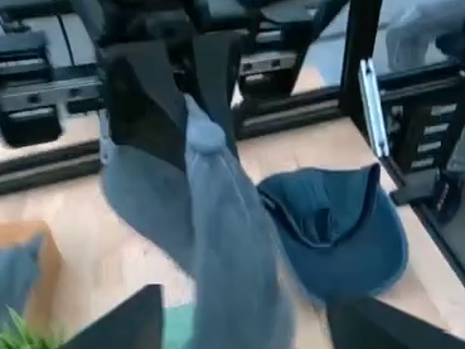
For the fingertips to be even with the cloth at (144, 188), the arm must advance 115mm.
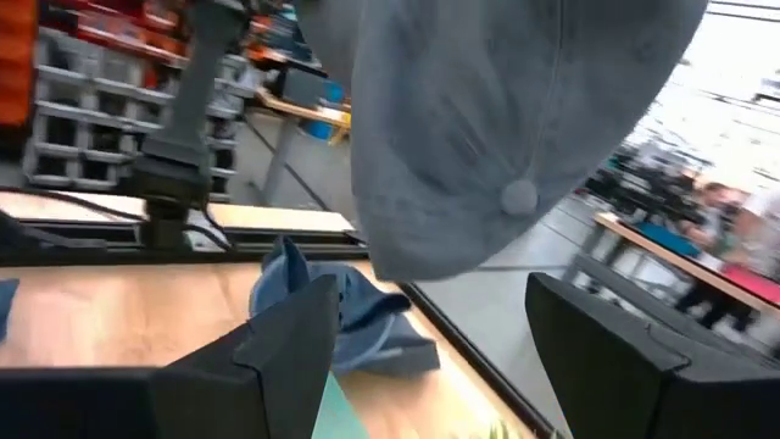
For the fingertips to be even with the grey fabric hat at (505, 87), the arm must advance 85mm.
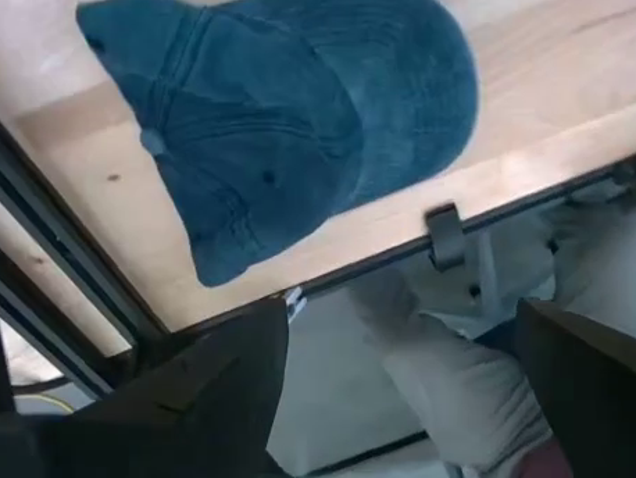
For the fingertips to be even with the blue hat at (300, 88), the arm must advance 143mm.
